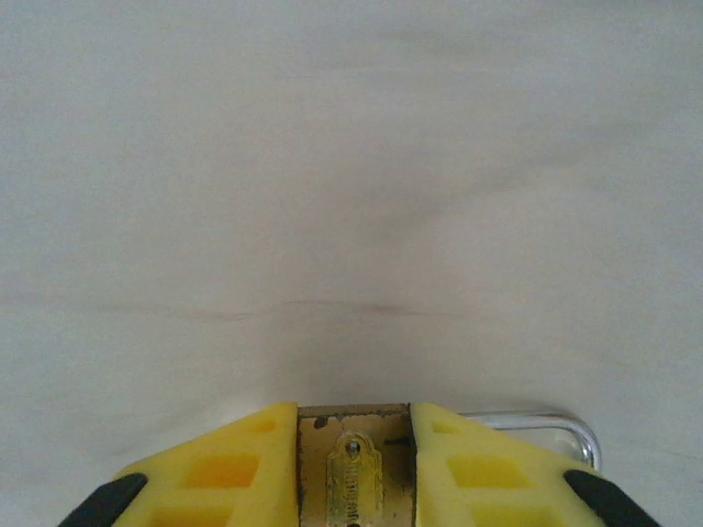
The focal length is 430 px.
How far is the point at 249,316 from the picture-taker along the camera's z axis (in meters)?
0.109

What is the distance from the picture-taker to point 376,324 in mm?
107

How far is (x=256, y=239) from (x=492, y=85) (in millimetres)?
66

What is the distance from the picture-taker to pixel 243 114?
0.332ft

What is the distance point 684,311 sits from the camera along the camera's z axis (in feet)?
0.334

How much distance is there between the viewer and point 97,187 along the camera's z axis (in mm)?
106

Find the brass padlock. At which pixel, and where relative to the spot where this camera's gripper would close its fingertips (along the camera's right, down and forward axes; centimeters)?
(352,472), offset (0.0, 0.3, -1.3)

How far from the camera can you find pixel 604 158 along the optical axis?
0.098m

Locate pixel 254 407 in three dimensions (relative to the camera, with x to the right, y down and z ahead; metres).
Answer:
(-0.024, 0.037, 0.112)

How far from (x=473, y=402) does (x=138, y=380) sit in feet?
0.285

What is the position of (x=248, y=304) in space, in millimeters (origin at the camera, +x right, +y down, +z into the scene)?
(-24, 10, 108)

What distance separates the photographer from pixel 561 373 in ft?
0.347

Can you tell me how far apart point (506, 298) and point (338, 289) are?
4.1cm

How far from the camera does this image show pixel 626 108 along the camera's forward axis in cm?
9.6

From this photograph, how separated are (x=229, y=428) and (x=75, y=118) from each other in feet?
0.273

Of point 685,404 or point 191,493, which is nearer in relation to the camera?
point 191,493

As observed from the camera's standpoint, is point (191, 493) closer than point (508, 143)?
Yes
